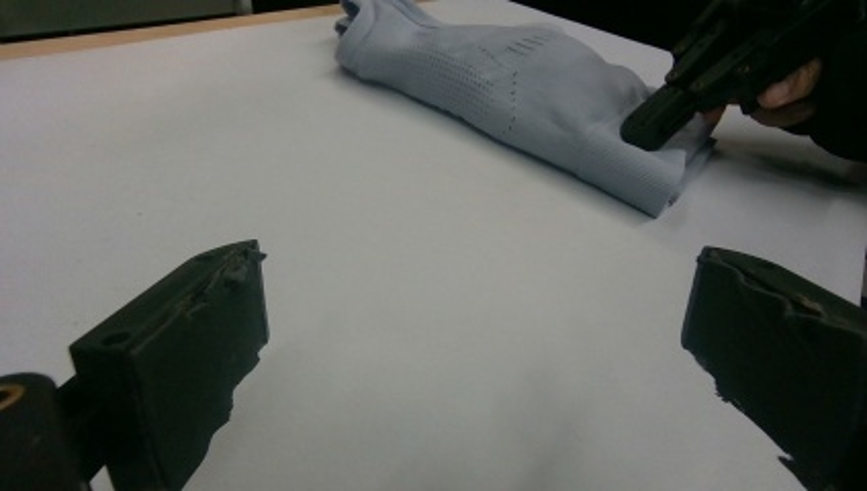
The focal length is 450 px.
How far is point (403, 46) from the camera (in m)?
0.326
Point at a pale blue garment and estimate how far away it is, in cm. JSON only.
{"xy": [518, 78], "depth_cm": 29.0}
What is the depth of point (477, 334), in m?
0.178
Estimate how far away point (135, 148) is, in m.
0.250
